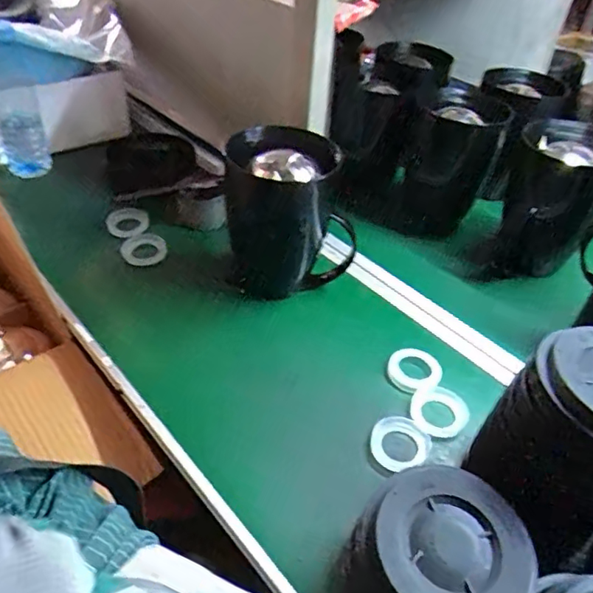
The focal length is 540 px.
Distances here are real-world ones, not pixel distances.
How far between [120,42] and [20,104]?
181 mm

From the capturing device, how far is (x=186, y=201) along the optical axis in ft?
2.631

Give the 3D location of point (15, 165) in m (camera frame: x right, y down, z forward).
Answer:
(-0.461, -0.215, 0.894)

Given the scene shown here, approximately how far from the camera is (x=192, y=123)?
39.74 inches

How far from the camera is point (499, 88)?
0.853m

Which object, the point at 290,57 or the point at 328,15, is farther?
the point at 290,57

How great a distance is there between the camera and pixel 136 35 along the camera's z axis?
105.3cm

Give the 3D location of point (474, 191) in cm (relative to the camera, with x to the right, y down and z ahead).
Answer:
(28.4, -16.7, 86.6)

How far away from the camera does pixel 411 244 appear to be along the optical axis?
81.0 centimetres

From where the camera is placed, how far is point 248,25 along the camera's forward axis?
2.629ft

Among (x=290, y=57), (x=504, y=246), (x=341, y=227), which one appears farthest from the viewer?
(x=504, y=246)

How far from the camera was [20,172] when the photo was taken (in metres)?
0.910

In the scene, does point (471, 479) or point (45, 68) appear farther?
point (45, 68)

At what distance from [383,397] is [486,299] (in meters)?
0.275

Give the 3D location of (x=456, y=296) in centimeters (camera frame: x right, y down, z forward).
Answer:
(23.5, 0.1, 79.9)

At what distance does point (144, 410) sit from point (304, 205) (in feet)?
1.034

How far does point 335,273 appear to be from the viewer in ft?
2.286

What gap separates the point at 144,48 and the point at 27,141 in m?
0.321

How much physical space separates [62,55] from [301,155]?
0.459m

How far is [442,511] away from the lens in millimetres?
404

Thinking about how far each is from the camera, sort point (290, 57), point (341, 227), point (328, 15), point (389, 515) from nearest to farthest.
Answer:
1. point (389, 515)
2. point (328, 15)
3. point (290, 57)
4. point (341, 227)

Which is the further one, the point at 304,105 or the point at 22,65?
the point at 22,65

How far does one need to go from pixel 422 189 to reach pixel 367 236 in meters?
0.170
